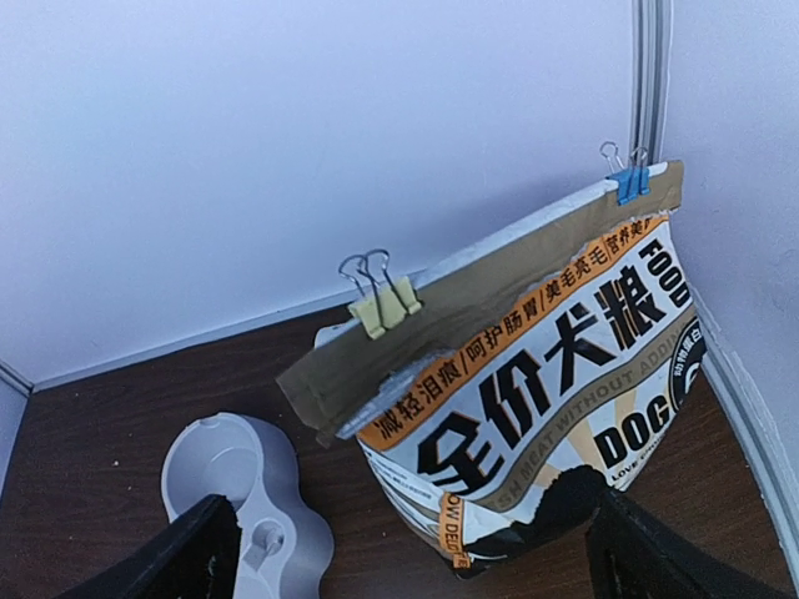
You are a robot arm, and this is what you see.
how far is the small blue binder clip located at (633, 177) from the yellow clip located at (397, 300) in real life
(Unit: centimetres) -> About 14.8 cm, straight-line.
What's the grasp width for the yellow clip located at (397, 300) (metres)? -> Somewhere near 0.015 m.
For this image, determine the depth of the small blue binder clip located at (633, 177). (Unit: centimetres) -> The depth is 20.1 cm.
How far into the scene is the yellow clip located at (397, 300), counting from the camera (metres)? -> 0.165 m or so.
